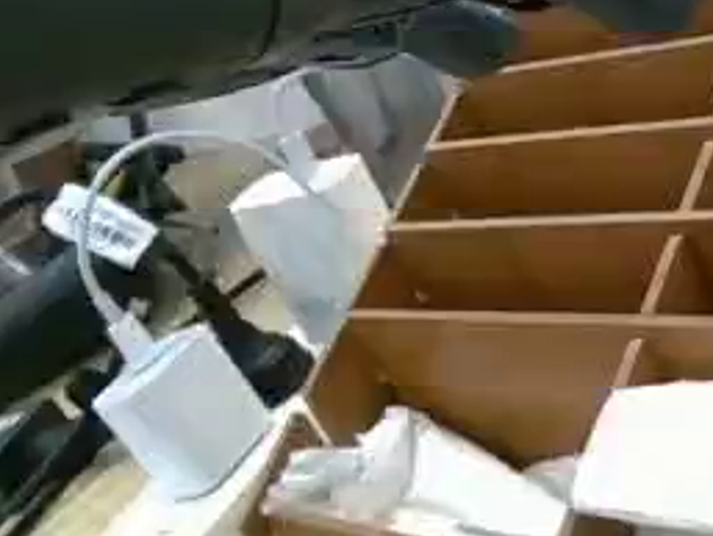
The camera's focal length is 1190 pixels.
Q: Depth reading at the surface at column 339, row 501 in cm? Round it. Use a full sentence.
A: The z-distance from the camera to the surface at column 339, row 501 is 28cm.
Q: How far is the surface at column 520, row 431 away from the surface at column 559, row 181 in cm? Round it. Use a full sentence.
A: The 3D distance between the surface at column 520, row 431 and the surface at column 559, row 181 comes to 6cm.
Q: Depth reading at the surface at column 520, row 431 in cm? Round it. Use a full sentence.
A: The surface at column 520, row 431 has a depth from the camera of 27cm.
Q: What distance separates the surface at column 117, row 256 from the camera in cm? Round it. Use a full sentence.
A: The surface at column 117, row 256 has a depth from the camera of 42cm.
Q: Camera-to-surface at column 470, row 251 range in cm? Round it. Use a full sentence.
A: The surface at column 470, row 251 lies at roughly 28cm from the camera.
